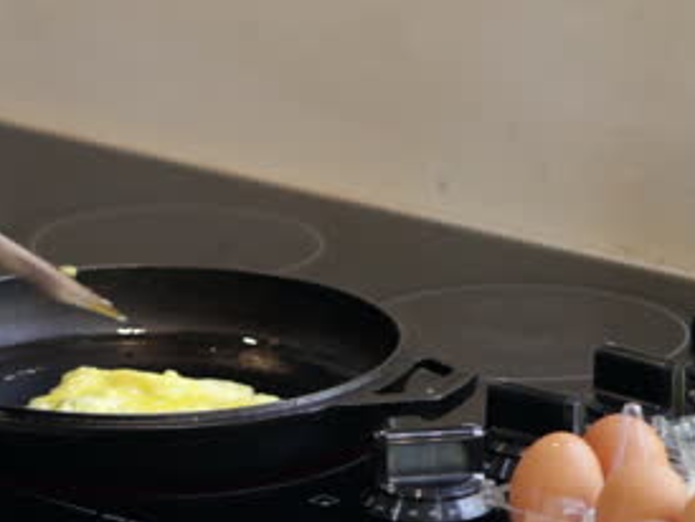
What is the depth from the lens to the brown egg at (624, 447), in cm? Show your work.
Edge pixels: (591, 448), (658, 433)
Actual size across the view ≈ 3.3 cm
Size in the image = √((658 - 591)² + (448 - 433)²) = 69 px
Focal length ≈ 3260 px
Depth = focal length × actual size / size in the image = 3260 × 3.3 / 69 = 155.9 cm
